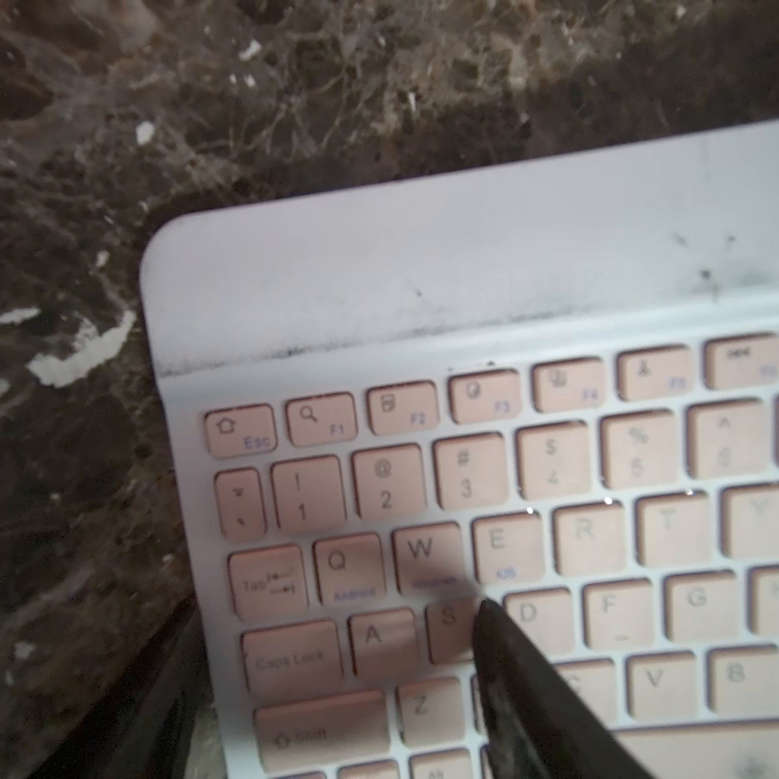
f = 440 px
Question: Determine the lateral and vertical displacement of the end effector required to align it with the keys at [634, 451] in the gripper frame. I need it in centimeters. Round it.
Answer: Right by 6 centimeters / up by 3 centimeters

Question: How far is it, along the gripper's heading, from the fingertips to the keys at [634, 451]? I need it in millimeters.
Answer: 13 millimeters

